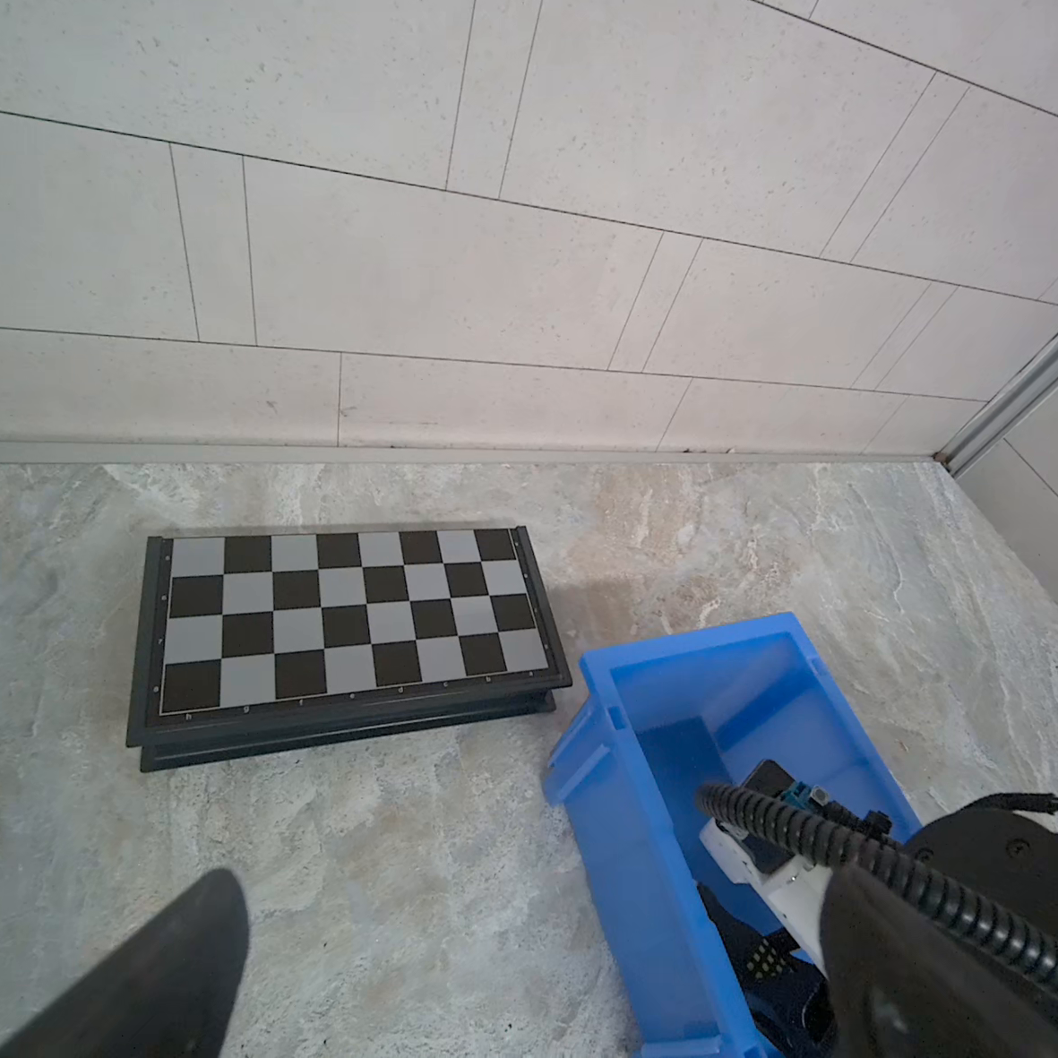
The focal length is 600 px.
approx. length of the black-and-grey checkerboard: 0.217 m.
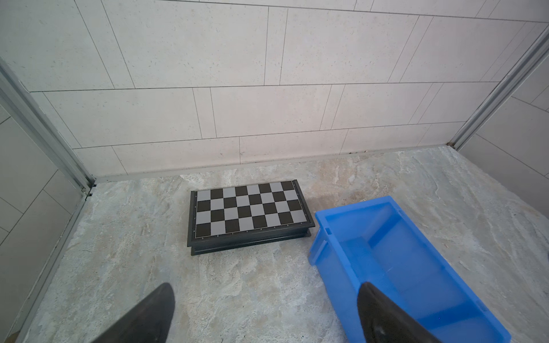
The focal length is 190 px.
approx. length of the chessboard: 0.238 m.
